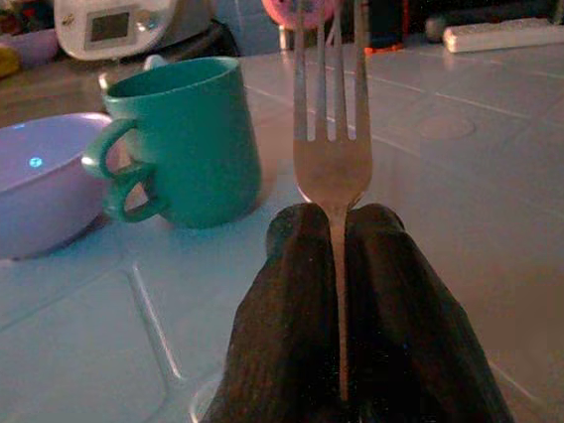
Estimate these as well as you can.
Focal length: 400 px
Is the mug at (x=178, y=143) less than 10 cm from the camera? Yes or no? No.
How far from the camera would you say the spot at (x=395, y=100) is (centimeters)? 39.9
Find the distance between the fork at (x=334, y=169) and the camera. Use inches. 4.5
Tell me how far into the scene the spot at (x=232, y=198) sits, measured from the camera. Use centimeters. 24.3
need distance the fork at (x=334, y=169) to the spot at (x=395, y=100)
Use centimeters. 31.7
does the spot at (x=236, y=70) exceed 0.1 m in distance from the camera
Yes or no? Yes.
